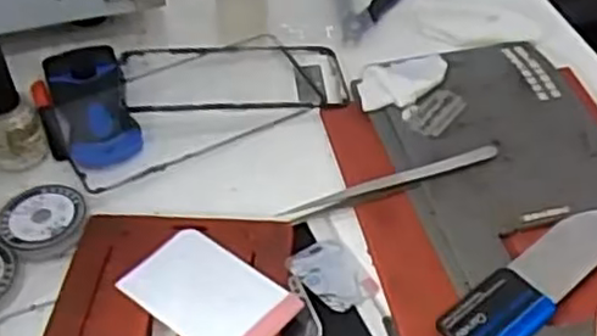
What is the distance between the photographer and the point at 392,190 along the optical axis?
17.28 inches

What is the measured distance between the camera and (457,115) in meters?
0.478

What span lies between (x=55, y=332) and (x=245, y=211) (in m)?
0.119

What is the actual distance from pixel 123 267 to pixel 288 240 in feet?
0.275

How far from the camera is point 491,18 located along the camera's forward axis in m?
0.536

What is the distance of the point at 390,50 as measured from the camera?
52.9 cm

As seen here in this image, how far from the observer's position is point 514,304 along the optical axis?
1.261ft

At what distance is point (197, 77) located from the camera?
0.519 m

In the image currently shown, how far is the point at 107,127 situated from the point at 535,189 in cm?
25.1

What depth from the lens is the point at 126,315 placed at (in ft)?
1.267

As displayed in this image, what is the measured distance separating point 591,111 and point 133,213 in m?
0.282

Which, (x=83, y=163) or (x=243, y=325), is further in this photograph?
(x=83, y=163)

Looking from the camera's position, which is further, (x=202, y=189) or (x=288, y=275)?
(x=202, y=189)

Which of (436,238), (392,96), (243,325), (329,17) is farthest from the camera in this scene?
(329,17)

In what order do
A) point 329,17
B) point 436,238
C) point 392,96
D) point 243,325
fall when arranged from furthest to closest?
point 329,17 > point 392,96 > point 436,238 > point 243,325

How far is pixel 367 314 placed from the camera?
394 mm

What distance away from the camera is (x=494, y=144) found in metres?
0.462

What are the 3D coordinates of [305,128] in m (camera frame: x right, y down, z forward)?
(0.004, -0.024, 0.491)

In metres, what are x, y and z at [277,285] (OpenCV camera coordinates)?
(-0.010, 0.058, 0.394)

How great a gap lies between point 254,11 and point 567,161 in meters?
0.225

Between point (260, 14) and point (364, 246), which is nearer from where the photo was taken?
point (364, 246)

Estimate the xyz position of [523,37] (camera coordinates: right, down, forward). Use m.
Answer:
(0.154, -0.089, 0.535)

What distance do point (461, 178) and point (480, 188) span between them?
0.012m
